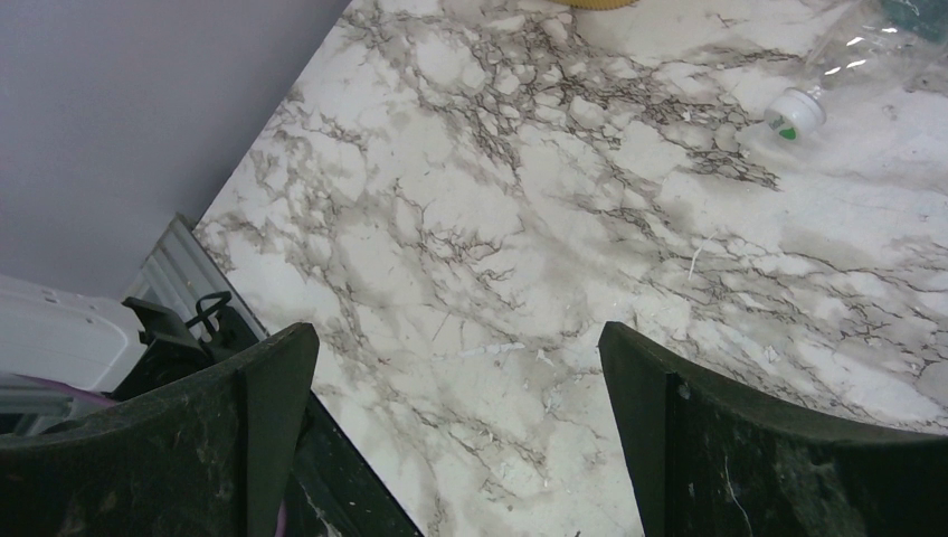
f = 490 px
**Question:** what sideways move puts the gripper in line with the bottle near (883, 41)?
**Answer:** Right: 29.4 cm

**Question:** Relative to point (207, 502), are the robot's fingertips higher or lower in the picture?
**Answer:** Higher

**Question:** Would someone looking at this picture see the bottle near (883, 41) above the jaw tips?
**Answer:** Yes

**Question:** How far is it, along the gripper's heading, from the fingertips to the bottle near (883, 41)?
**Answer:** 25.3 cm

